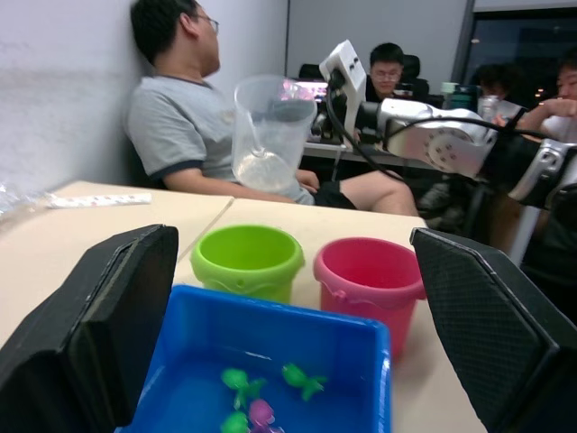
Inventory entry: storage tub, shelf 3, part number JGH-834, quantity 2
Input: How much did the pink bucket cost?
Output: Can't tell from the photo.
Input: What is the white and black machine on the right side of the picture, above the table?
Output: A robot arm.
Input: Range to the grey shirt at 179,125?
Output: The camera sees the grey shirt at 179,125 at a depth of 0.906 metres.
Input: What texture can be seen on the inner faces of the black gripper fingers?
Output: They have a fine ridged texture.
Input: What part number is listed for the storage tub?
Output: JGH-834
